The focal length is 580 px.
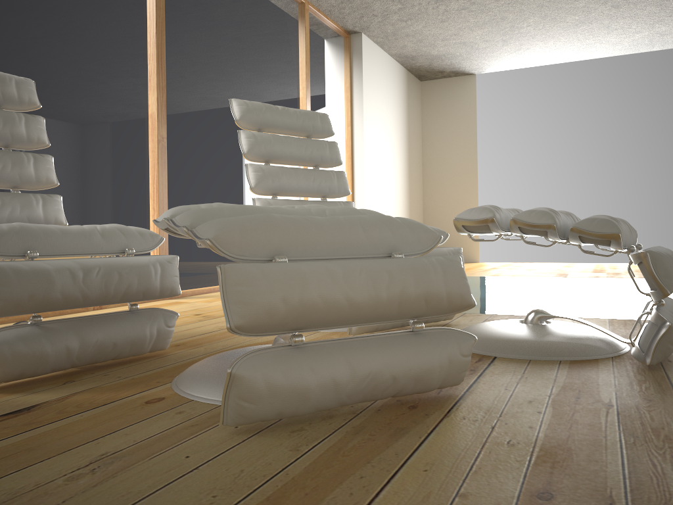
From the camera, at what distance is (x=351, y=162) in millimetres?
5986

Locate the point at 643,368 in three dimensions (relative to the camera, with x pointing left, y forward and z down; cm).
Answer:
(-78, 148, 34)

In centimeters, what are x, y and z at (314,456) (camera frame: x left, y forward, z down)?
(3, 92, 35)

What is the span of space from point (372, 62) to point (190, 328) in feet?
15.1

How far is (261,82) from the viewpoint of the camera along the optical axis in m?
4.47

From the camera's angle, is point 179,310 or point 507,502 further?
point 179,310

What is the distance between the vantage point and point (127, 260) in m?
1.61

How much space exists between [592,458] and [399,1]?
4950 mm

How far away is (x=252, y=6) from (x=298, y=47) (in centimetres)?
74

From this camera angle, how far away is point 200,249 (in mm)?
3754

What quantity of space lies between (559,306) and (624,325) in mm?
606

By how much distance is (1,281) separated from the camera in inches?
51.8

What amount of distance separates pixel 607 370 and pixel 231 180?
3069 mm

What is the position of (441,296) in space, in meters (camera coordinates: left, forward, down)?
(-0.22, 1.20, 0.13)

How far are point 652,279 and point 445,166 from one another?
641 centimetres

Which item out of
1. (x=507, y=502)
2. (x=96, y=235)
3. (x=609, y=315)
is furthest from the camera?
(x=609, y=315)

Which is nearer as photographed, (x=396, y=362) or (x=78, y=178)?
(x=396, y=362)

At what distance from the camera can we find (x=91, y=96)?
9.76ft

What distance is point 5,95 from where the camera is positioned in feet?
6.84

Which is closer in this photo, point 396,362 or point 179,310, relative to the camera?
point 396,362

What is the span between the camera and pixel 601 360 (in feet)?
5.21

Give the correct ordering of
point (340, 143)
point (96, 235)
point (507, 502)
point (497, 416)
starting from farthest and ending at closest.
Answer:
point (340, 143) > point (96, 235) > point (497, 416) > point (507, 502)

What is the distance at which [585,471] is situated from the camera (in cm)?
84
